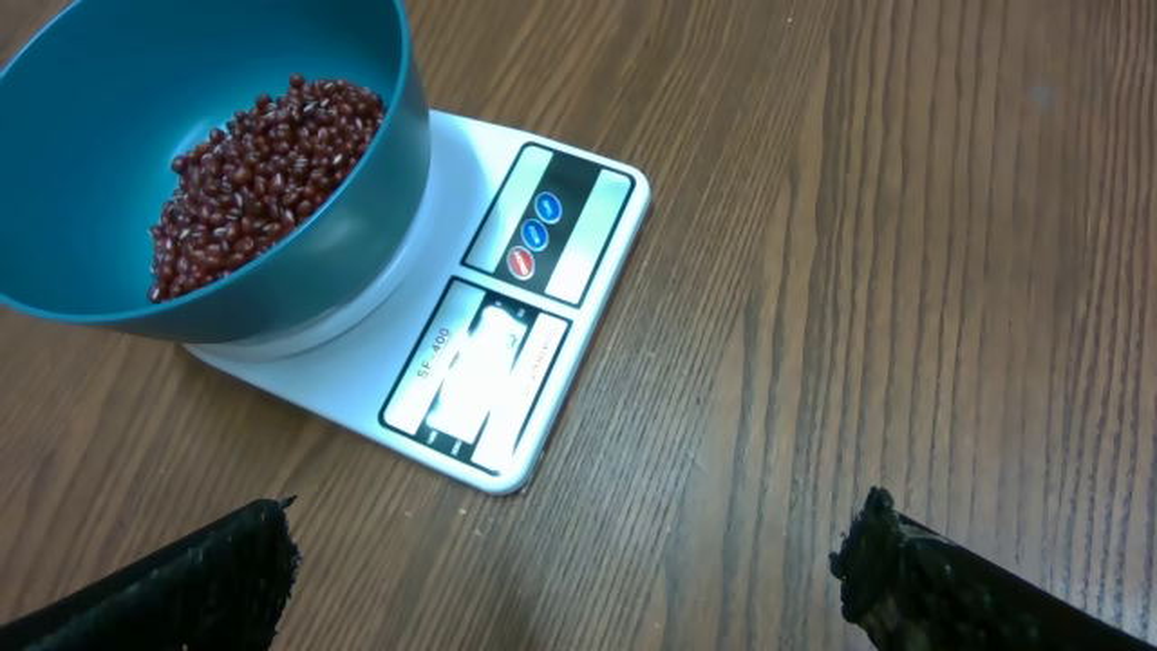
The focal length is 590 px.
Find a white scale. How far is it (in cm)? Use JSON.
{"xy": [436, 364], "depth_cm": 23.6}
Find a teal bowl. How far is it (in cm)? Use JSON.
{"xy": [138, 71], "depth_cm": 25.0}
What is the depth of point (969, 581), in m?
0.070
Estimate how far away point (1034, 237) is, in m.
0.235
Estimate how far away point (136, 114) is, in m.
0.255
